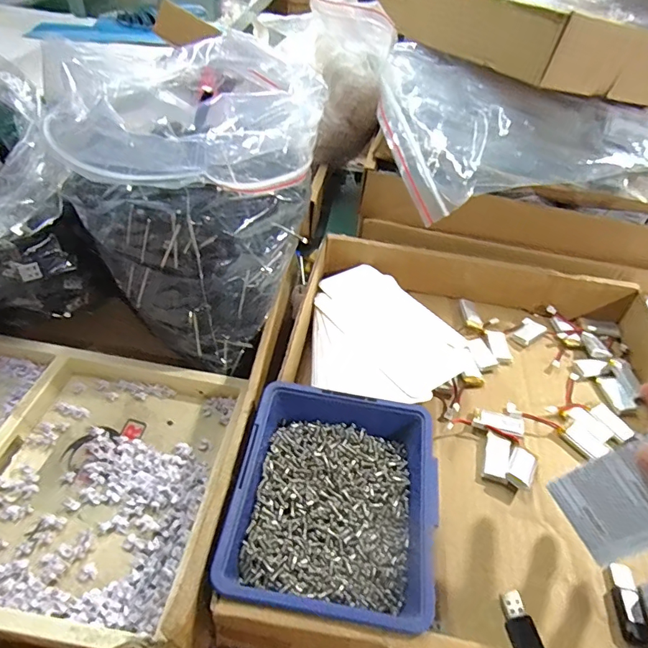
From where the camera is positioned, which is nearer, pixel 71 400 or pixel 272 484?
pixel 272 484

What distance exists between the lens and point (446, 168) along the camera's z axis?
43.1 centimetres

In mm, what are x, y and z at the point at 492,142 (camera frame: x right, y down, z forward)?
(165, -178, 445)

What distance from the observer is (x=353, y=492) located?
313 millimetres

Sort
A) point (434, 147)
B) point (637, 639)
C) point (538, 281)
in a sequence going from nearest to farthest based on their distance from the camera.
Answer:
point (637, 639) → point (434, 147) → point (538, 281)

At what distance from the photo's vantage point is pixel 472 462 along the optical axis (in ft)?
1.22

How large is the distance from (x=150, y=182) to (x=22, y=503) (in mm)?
235

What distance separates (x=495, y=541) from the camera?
328mm

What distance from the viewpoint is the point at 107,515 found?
1.019ft

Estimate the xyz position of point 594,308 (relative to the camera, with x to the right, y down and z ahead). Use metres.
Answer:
(0.297, -0.017, 0.500)

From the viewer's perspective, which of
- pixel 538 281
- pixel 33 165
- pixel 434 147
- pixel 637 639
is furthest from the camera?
pixel 538 281

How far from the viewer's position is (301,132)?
0.35 m

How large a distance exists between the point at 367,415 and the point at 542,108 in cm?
36.9

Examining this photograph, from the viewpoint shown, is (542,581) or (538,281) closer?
(542,581)

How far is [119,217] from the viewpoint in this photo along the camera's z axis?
0.33m

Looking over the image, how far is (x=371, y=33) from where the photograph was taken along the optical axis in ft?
1.72

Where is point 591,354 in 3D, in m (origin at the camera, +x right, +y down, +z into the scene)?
(0.272, 0.031, 0.464)

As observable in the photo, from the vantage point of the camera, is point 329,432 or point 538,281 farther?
point 538,281

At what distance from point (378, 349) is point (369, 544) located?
6.89 inches

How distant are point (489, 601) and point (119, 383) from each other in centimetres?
32.5

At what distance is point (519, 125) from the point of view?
455 millimetres

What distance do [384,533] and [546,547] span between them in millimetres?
133

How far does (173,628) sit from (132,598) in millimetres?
57
